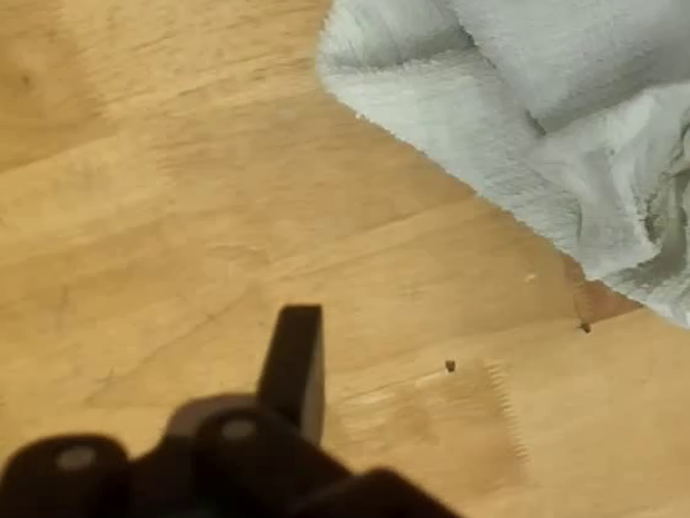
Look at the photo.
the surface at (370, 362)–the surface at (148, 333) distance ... 10.2 centimetres
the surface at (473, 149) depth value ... 34.7 centimetres
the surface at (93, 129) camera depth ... 38.5 centimetres
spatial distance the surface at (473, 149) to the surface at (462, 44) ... 4.8 centimetres
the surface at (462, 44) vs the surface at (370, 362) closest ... the surface at (462, 44)
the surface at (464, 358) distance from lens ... 42.3 centimetres
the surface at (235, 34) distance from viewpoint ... 37.0 centimetres
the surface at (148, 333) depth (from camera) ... 42.0 centimetres
